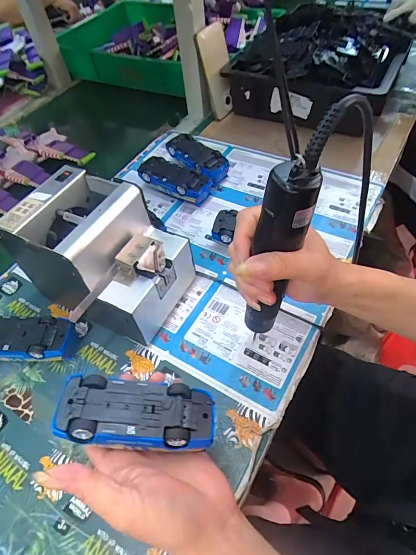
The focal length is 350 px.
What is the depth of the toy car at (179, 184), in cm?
60.1
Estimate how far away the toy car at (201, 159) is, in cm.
63.1
